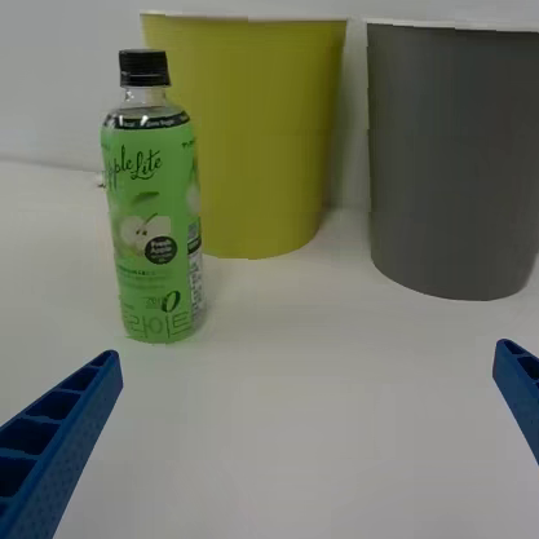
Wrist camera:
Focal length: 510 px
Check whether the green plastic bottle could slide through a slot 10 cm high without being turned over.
No
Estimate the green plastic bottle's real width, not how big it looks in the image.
5.9 cm
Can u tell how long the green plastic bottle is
20.4 cm
